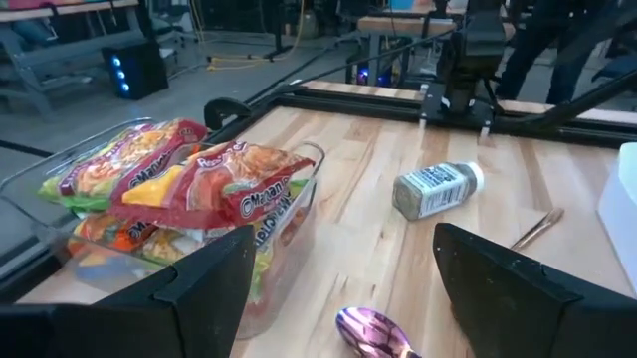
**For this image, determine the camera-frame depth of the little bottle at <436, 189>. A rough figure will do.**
0.4m.

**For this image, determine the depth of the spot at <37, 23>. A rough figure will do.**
2.9m.

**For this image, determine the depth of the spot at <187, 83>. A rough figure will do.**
3.7m.

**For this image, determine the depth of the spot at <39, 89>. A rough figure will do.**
2.9m.

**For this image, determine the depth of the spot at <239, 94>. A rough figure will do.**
3.3m.

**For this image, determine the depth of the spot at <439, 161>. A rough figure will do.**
0.5m.

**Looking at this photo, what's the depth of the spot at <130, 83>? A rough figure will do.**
3.2m.

